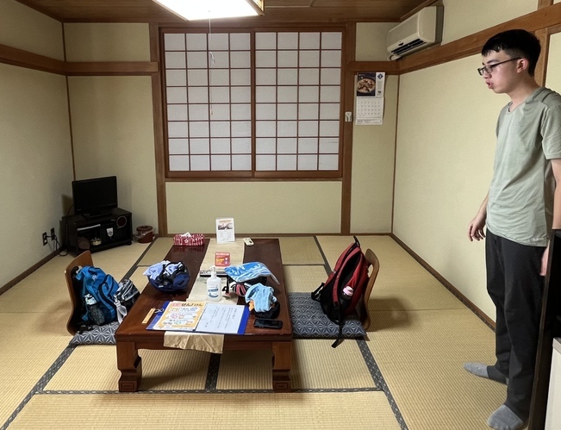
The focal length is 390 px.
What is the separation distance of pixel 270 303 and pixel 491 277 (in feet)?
3.73

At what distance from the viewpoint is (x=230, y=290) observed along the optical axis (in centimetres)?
248

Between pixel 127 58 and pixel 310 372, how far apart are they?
3671mm

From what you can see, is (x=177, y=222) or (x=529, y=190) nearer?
(x=529, y=190)

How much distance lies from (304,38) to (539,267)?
3411mm

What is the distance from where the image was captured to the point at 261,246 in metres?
3.38

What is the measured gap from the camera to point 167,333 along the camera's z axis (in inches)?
79.4

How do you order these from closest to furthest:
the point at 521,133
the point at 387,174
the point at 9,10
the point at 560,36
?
the point at 521,133 → the point at 560,36 → the point at 9,10 → the point at 387,174

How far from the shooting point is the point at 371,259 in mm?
2738

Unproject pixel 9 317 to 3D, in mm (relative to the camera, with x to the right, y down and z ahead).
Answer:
(-1946, 723, 2744)

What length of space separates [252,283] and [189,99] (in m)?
2.67

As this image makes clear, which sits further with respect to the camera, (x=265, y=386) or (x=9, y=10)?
(x=9, y=10)

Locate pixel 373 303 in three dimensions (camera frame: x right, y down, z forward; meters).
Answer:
(0.68, 0.65, 3.13)

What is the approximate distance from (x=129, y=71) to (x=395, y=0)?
2.83 meters

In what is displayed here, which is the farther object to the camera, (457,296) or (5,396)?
(457,296)

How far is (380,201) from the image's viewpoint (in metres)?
4.73

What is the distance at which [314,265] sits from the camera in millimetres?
3786

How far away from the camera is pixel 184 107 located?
4.38m

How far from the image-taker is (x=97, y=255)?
154 inches

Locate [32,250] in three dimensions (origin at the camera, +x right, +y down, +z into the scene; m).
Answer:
(-2.32, 0.32, 3.53)

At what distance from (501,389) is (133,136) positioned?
3938mm

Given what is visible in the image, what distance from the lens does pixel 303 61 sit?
4346mm

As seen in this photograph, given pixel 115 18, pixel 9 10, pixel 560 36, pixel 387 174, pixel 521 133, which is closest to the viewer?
pixel 521 133
